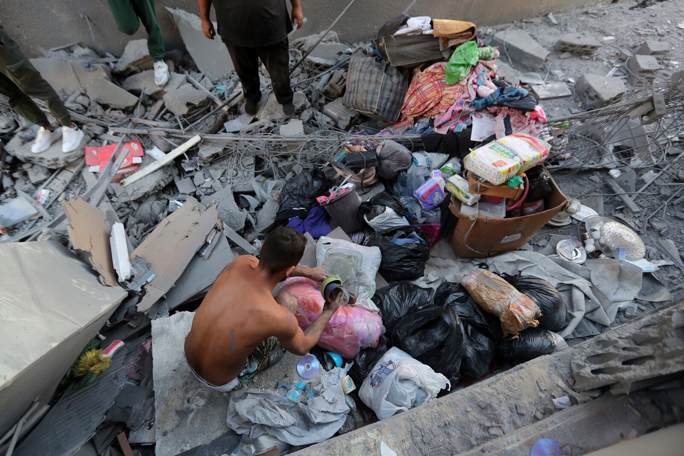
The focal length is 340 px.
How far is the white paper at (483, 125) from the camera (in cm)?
358.0
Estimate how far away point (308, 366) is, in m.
2.354
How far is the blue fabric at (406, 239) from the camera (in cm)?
304.0
